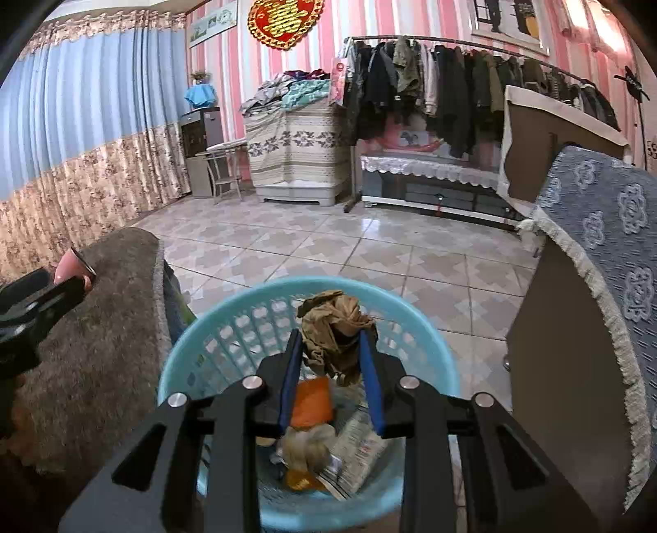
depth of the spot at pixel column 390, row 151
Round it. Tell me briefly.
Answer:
About 1.8 metres.
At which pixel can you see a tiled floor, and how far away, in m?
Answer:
column 328, row 241, 1.5 metres
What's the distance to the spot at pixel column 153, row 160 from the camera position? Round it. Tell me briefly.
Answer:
I'd say 2.1 metres.
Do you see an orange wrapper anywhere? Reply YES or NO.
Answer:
YES
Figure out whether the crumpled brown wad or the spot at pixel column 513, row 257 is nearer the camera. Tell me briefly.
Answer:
The nearer one is the crumpled brown wad.
